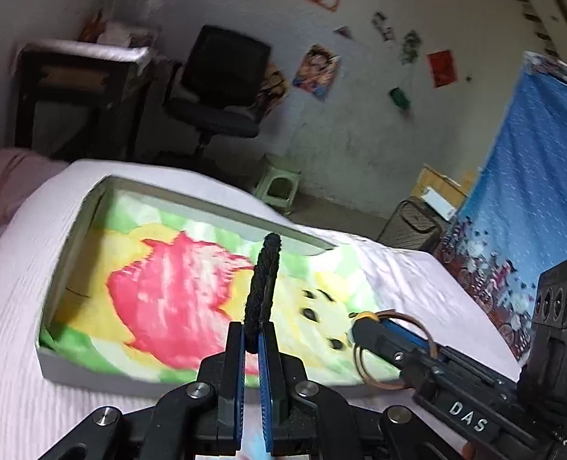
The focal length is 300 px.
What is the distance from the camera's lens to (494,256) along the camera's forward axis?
44.17 inches

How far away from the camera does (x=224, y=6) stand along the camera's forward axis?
152.0 centimetres

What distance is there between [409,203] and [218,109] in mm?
1208

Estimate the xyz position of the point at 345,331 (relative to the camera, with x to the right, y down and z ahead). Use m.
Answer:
(0.075, 0.117, 0.334)

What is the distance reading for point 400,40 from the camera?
1.940m

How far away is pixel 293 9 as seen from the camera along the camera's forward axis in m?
1.655

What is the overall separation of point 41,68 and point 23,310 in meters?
0.867

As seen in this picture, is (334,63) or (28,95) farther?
(334,63)

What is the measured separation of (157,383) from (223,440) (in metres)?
0.106

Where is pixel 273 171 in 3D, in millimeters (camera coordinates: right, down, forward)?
(-55, -356, 1810)

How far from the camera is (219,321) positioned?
0.251 m

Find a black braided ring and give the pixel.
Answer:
(264,290)

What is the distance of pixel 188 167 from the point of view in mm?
1715

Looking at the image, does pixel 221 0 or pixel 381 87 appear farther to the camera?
pixel 381 87

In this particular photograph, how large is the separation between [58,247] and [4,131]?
0.789m

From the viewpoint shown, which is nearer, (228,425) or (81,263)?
(228,425)

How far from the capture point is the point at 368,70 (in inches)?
80.46

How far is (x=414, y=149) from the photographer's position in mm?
2541
